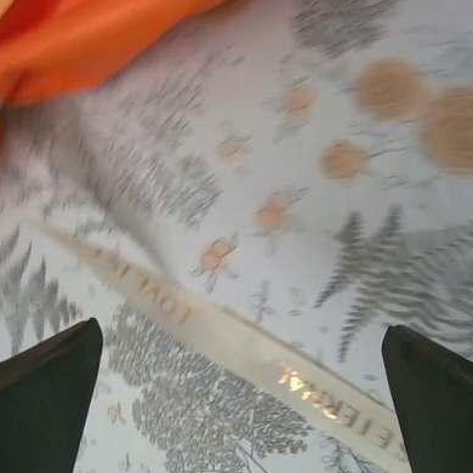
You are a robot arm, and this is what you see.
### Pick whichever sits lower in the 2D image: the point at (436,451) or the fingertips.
the point at (436,451)

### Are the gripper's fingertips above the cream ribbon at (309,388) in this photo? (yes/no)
yes

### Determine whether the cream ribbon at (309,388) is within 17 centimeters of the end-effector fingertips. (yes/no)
yes

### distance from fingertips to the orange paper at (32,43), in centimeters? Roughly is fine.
17

